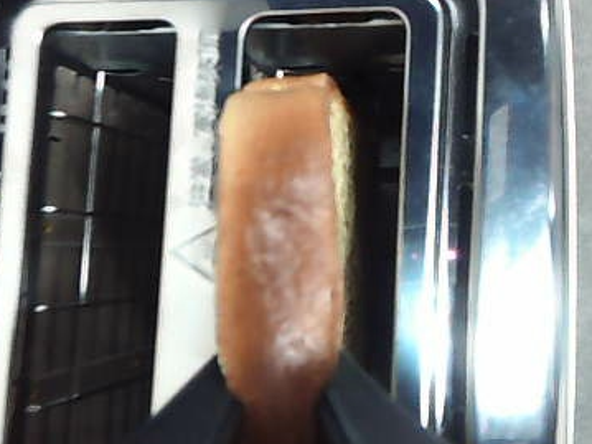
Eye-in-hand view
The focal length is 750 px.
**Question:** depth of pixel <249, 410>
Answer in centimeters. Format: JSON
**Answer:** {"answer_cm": 10.0}

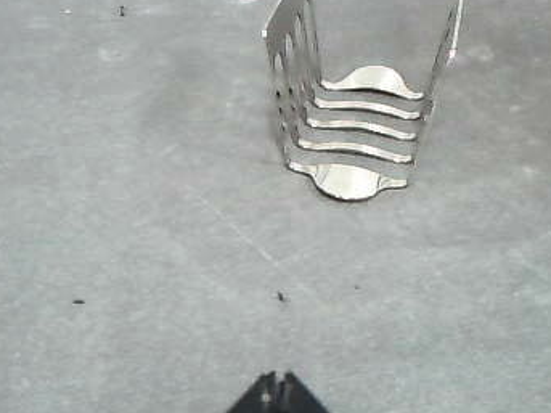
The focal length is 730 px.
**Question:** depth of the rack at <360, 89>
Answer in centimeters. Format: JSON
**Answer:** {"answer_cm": 37.4}

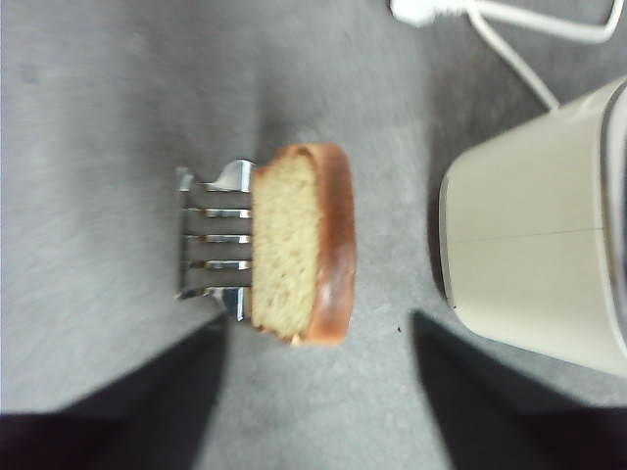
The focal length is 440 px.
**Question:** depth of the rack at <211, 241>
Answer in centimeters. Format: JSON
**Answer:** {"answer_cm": 32.7}

